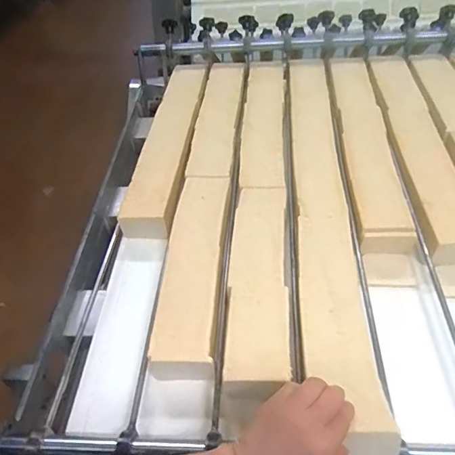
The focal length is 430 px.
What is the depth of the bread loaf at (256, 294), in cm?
61.0
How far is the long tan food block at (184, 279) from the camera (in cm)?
64.0
